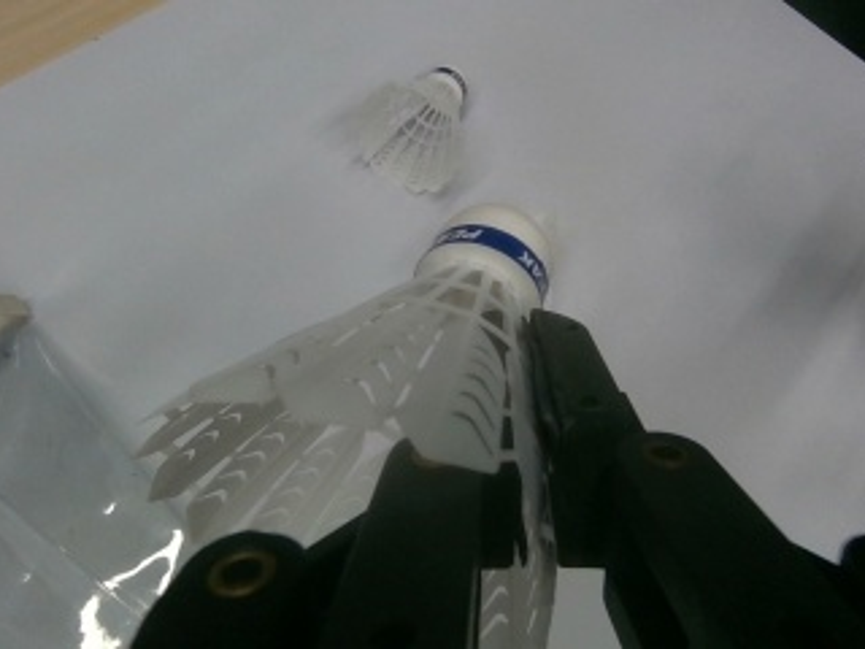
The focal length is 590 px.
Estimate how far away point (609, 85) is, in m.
0.39
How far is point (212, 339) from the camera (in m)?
0.29
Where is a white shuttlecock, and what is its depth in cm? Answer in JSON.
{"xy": [409, 114], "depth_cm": 34.6}
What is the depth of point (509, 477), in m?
0.08
